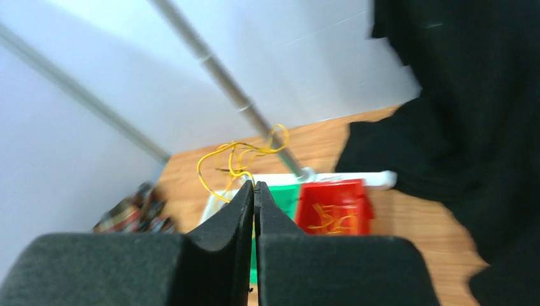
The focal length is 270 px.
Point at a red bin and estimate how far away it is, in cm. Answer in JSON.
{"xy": [334, 210], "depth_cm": 52.6}
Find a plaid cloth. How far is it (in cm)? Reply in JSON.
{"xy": [134, 217], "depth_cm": 74.5}
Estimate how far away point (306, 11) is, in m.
0.50
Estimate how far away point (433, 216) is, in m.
0.44
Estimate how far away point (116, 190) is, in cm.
91.9
